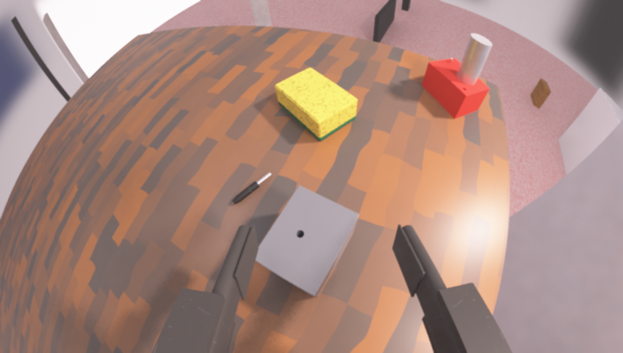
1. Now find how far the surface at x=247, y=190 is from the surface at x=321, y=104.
0.119 m
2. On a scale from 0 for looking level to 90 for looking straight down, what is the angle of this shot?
60°
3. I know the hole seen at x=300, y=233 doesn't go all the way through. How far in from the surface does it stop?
0.010 m
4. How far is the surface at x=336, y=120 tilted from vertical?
0°
